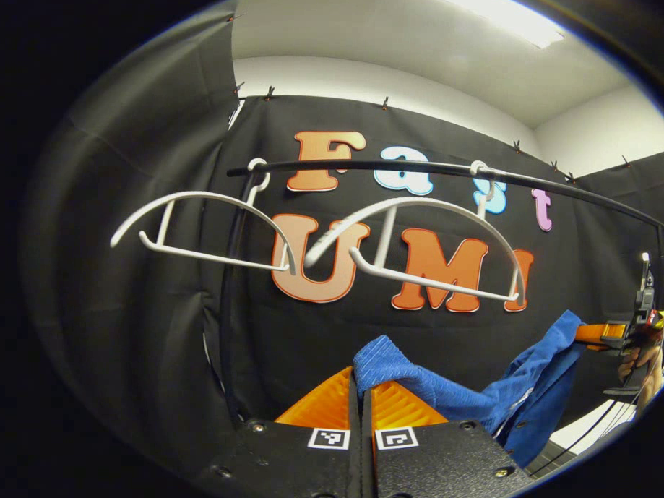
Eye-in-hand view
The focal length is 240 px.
The distance between the lens and the surface at <504, 319> is 26.8 inches.
A straight line from the surface at <282, 378> to the surface at <404, 262> would be 25.0 inches long.
The depth of the surface at <470, 93> is 59.3 inches.
For the surface at <404, 262> versus the surface at <402, 410>, closer to the camera is the surface at <402, 410>.
The surface at <282, 378> lies at roughly 27.5 inches from the camera.
Comparing the surface at <339, 424> and the surface at <383, 295>, the smaller distance from the camera belongs to the surface at <339, 424>.
